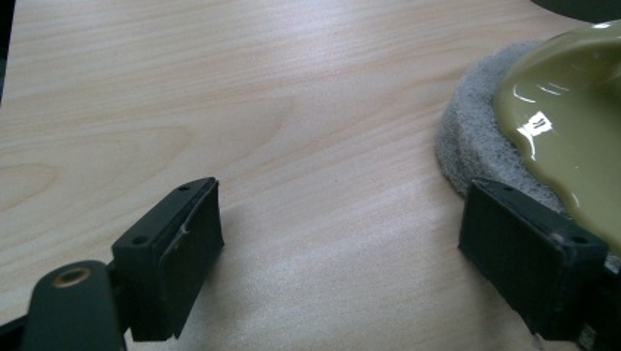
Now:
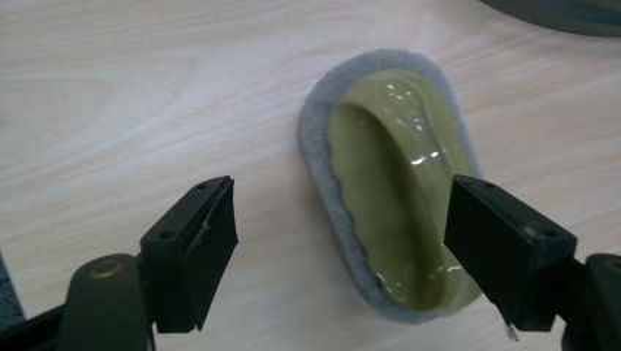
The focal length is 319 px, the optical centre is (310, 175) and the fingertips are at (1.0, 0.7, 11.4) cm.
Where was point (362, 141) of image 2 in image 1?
[573, 117]
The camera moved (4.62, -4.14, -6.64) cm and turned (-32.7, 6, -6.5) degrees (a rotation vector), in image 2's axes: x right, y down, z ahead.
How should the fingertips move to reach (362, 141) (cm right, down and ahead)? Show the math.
In image 1: (573, 117)
Lens distortion: small
Corrected for the turn = (573, 117) rotated by (32.7, -6, 6.5) degrees = (601, -63)
Shift in x = 601 - 362 = 239 px
Pixels from centre = 601 - 310 = 291 px
Depth = (focal length * move right - pixels from centre * move ahead) / shift = (319 * 4.62 - 291 * (-6.64)) / 239 = (1473.78 - (-1932.24)) / 239 = 3406.02 / 239 = 14.3 cm
Right of the camera = (x - centre x) * depth / focal length = (362 - 310) * 14.3 / 319 = 2.3 cm
Down from the camera = (y - centre y) * depth / focal length = (141 - 175) * 14.3 / 319 = -1.5 cm
From the fingertips = (right, down, depth) - fingertips = (2.3, -1.5, 14.3) - (1.0, 0.7, 11.4) = (1.3, -2.2, 2.9) cm
Would closing now pinch that exact spot? no
